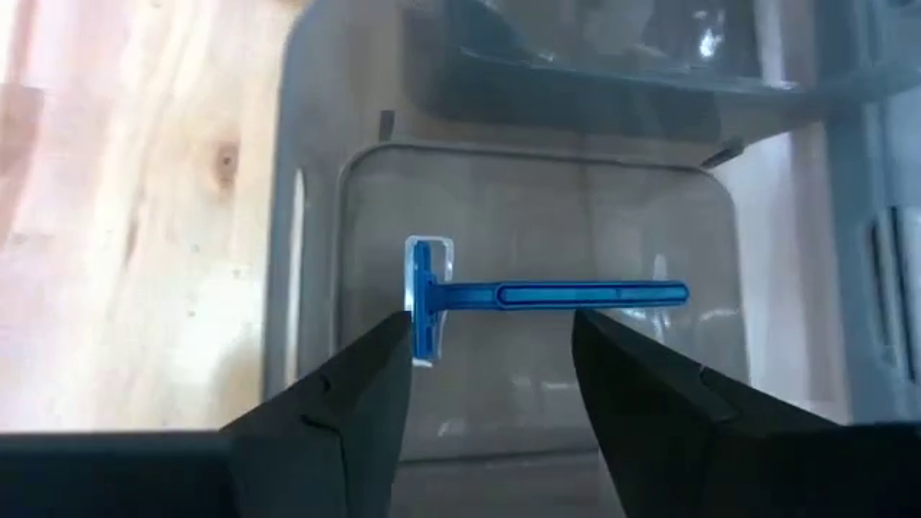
The distance separating the grey bin at [310, 289] from the fingertips is 8.9 cm.
The blue razor at [540, 294] sits 16.9 cm from the camera.
With the gripper as reference, the blue razor at [540, 294] sits to the right.
